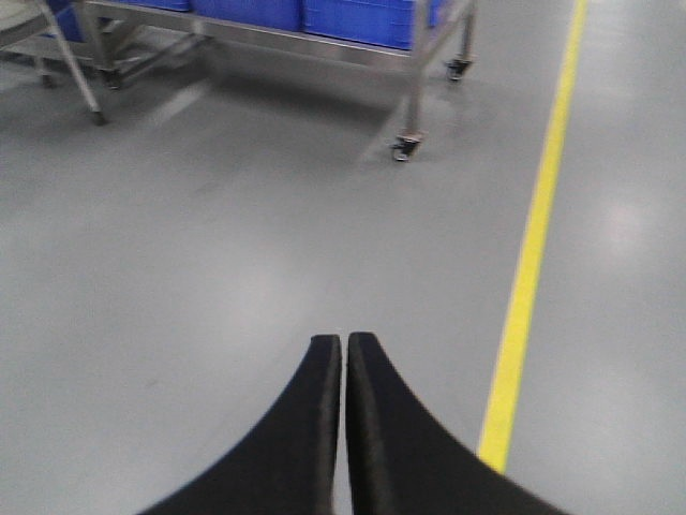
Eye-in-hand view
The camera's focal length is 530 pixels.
Work out how far the surface at column 299, row 324 is from the camera's viewpoint. Measure in m. Reply in plain English.
=> The surface at column 299, row 324 has a depth from the camera of 1.39 metres.
Work out how far the surface at column 86, row 54 is from the camera's viewpoint. Measure in m. Reply in plain English.
=> The surface at column 86, row 54 has a depth from the camera of 2.43 metres.
Work out how far the surface at column 214, row 312 is from the camera's viewpoint. Measure in m. Reply in plain English.
=> The surface at column 214, row 312 has a depth from the camera of 1.42 metres.
Work out how far the surface at column 338, row 433 is from the camera's viewpoint. Measure in m. Reply in plain English.
=> The surface at column 338, row 433 has a depth from the camera of 0.10 metres.
Work out how far the surface at column 151, row 148 is from the camera's viewpoint. Measure in m. Reply in plain English.
=> The surface at column 151, row 148 has a depth from the camera of 2.04 metres.
Work out how far the surface at column 400, row 197 is from the camera's viewpoint. Measure in m. Reply in plain English.
=> The surface at column 400, row 197 has a depth from the camera of 1.80 metres.
